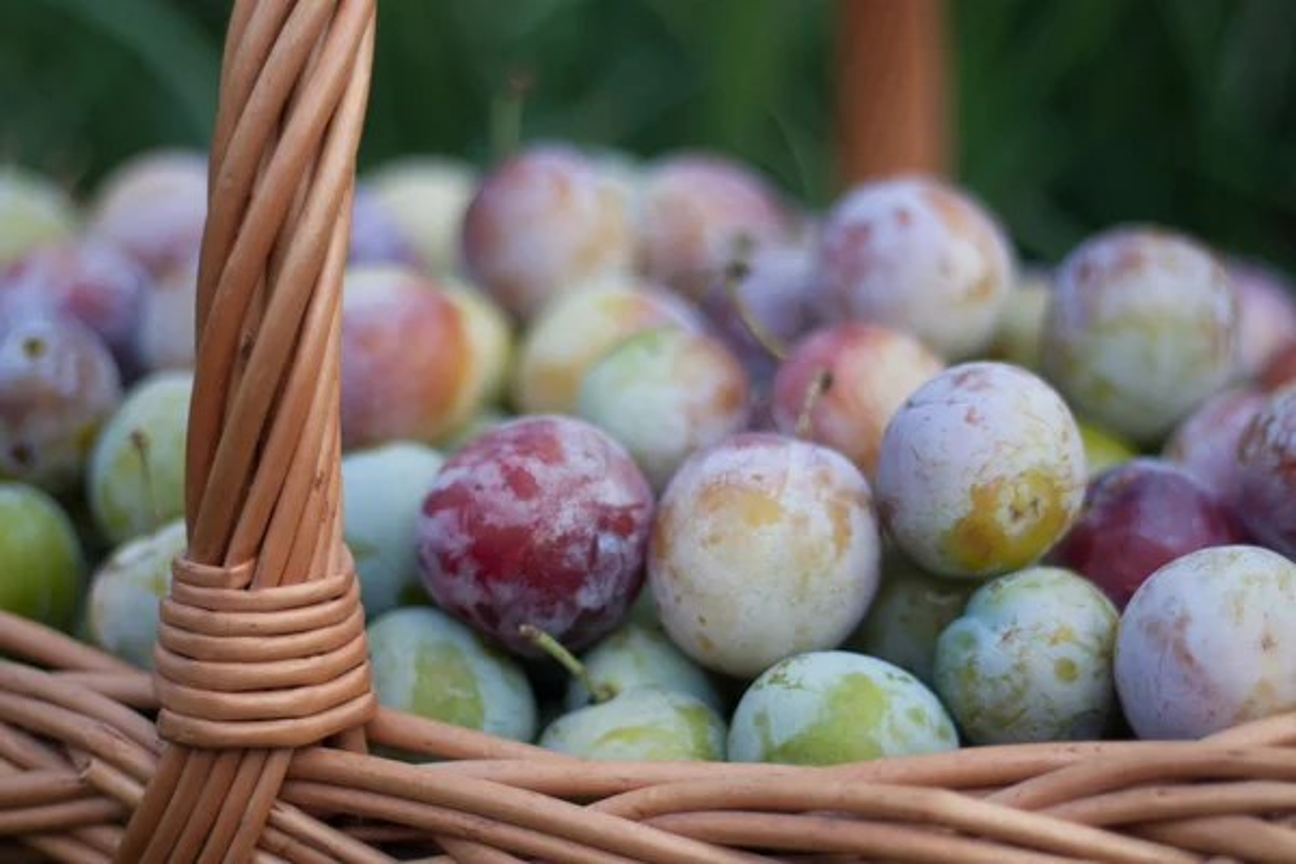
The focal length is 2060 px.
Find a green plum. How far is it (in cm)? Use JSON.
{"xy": [837, 713], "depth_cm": 28.7}
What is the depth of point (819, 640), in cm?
30.8
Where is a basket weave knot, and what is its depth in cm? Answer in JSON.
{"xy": [260, 659], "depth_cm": 26.8}
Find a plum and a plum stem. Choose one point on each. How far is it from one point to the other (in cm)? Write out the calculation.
Plum: at (763, 551), depth ≈ 30.3 cm
Plum stem: at (737, 297), depth ≈ 38.0 cm
Offset in the image plane ≈ 4.3 cm
Depth offset = 38.0 - 30.3 = 7.7 cm
Distance = √(offset in the image plane² + depth offset²) = √(4.3² + 7.7²) = 8.8 cm
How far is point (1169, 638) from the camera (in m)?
0.282
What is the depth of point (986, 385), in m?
0.307
